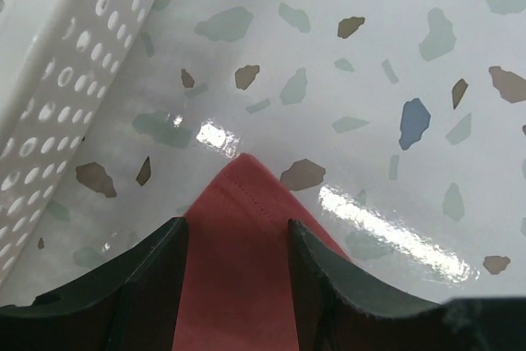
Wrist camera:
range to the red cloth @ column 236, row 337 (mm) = 155
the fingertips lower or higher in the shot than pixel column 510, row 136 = lower
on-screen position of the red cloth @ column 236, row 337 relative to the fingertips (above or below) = below
